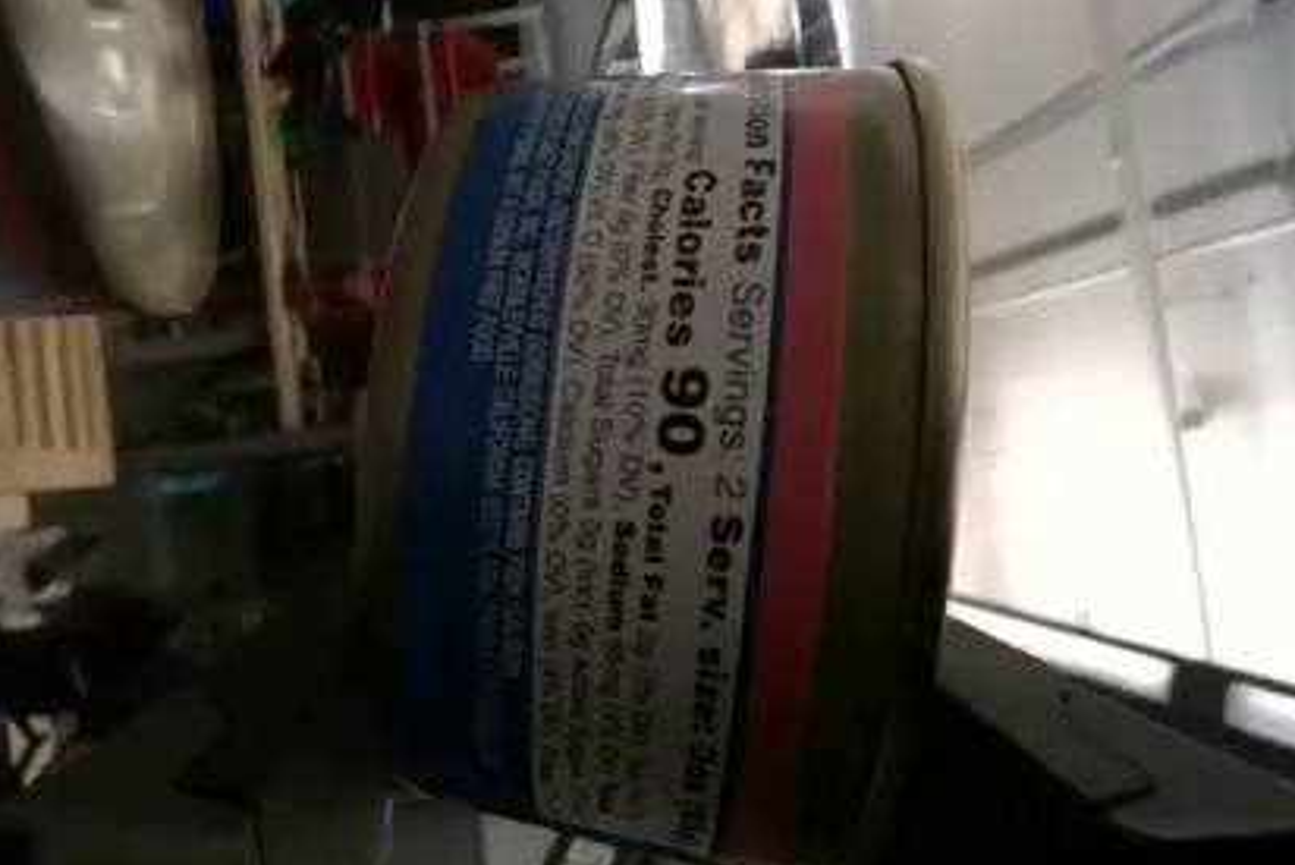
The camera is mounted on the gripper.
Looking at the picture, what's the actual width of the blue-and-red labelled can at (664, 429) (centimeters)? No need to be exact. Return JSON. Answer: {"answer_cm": 4}
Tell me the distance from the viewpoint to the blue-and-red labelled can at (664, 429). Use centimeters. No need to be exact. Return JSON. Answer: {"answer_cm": 8}
